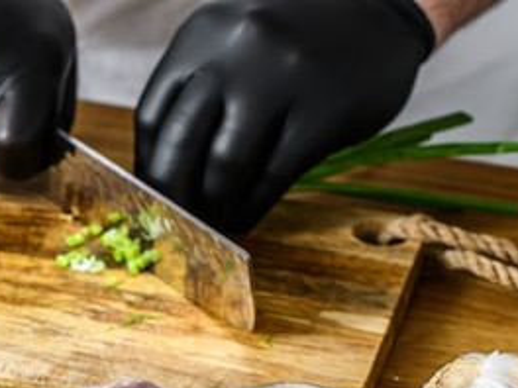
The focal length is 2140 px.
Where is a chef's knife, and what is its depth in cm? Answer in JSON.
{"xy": [167, 230], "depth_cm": 104.6}
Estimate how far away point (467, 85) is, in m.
1.319
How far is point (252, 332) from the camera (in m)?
1.022
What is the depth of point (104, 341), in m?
1.018
